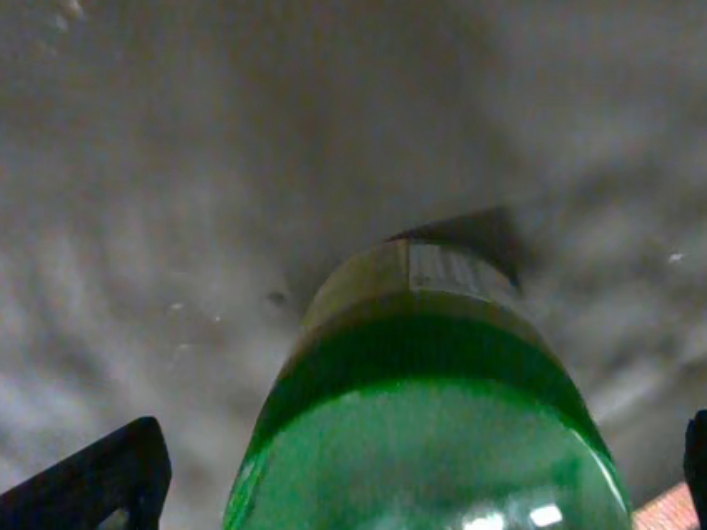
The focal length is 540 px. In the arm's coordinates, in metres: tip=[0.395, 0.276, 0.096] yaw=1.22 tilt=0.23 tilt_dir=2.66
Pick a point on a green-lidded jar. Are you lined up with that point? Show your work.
Green-lidded jar: pixel (426, 449)
Where the gripper would land: (424, 444)
Offset right in the image ≈ -0.001 m
Offset up in the image ≈ 0.010 m
Image right, in the arm's axes = (cos(yaw), sin(yaw)) = (cos(1.22), sin(1.22)) = (0.344, 0.939)
Image up, in the arm's axes = (-sin(yaw), cos(yaw)) = (-0.939, 0.344)
Move = offset right * image right + offset up * image up = -0.001 * (0.344, 0.939) + 0.010 * (-0.939, 0.344) = (-0.010, 0.003) m
Goal = tip + move = (0.395, 0.276) + (-0.010, 0.003) = (0.385, 0.279) m
Length of the move = sqrt((-0.010)^2 + 0.003^2) = 0.010 m
Lined up (within 0.02 m)? 0.010 < 0.02, so yes
